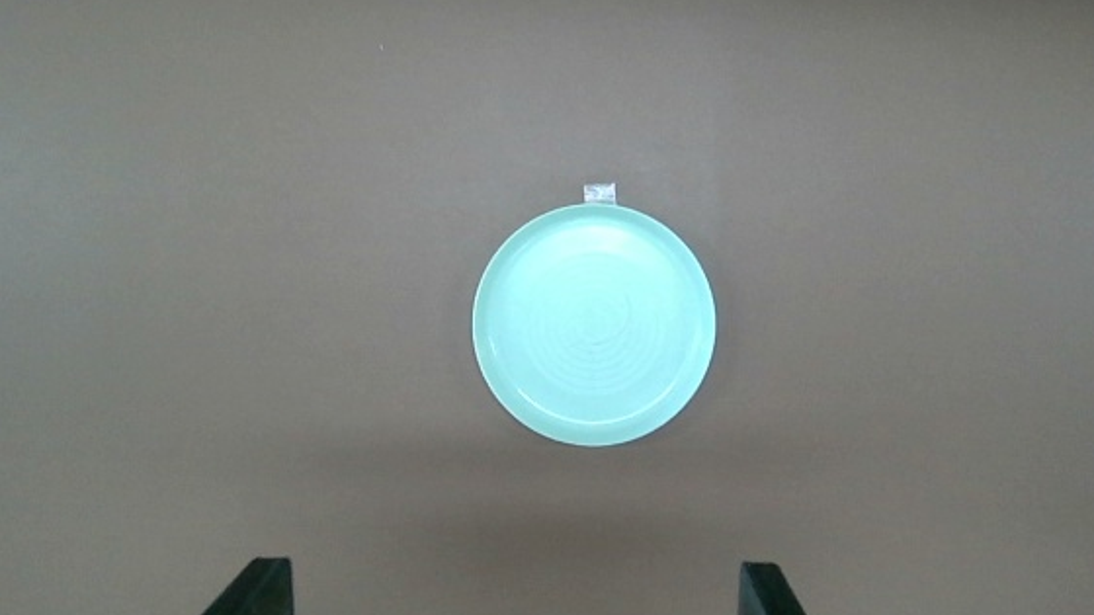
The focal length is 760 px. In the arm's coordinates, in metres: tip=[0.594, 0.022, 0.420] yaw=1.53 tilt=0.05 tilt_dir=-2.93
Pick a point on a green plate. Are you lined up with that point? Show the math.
Green plate: at (592, 303)
Going straight down, the gripper lands at: (562, 354)
Offset right in the image ≈ 0.024 m
Offset up in the image ≈ 0.039 m
Image right, in the arm's axes = (cos(yaw), sin(yaw)) = (cos(1.53), sin(1.53)) = (0.041, 0.999)
Image up, in the arm's axes = (-sin(yaw), cos(yaw)) = (-0.999, 0.041)
Move = offset right × image right + offset up × image up = 0.024 × (0.041, 0.999) + 0.039 × (-0.999, 0.041) = (-0.038, 0.026) m
Target = tip + move = (0.594, 0.022) + (-0.038, 0.026) = (0.556, 0.048) m
Length of the move = √((-0.038)² + 0.026²) = 0.046 m
Lined up (within 0.02 m)? 0.046 ≥ 0.02, so no
